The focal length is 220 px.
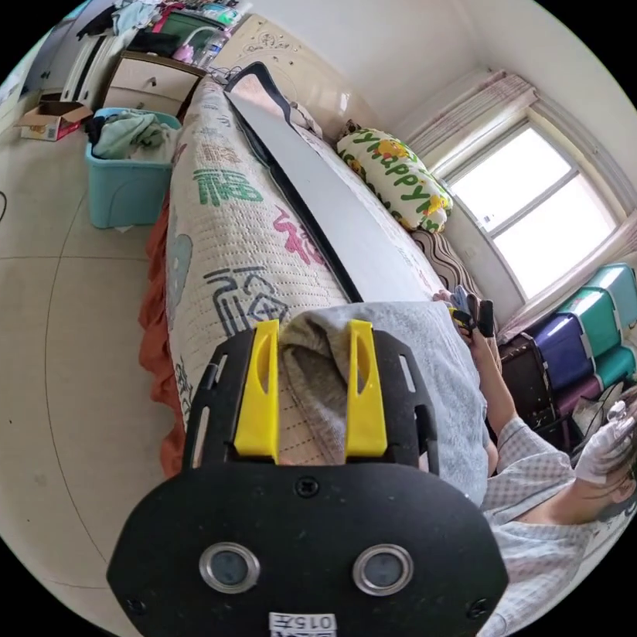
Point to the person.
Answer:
(550, 495)

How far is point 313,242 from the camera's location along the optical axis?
0.373 meters

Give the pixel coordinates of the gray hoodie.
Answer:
(434, 372)

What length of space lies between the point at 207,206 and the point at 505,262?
2605mm

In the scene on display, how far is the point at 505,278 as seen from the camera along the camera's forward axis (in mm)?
1731

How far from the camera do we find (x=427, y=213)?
163.8cm

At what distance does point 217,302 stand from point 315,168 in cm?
72.4

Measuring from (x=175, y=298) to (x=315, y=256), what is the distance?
8.81 inches

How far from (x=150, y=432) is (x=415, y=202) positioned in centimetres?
221.4

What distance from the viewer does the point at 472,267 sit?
1.932 metres

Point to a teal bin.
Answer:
(124, 177)

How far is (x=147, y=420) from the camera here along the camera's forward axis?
0.491 meters

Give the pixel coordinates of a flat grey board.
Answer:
[341,209]

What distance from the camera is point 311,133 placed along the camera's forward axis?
1538 millimetres

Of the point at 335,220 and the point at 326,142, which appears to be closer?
the point at 335,220

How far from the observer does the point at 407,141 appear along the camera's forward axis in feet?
6.644

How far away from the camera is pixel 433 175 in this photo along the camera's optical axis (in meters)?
2.041

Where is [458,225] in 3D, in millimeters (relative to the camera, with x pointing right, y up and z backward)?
(1547, 1025, -1975)

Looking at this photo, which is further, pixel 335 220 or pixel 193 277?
pixel 335 220

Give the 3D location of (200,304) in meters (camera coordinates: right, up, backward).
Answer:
(-0.129, 0.015, -0.215)
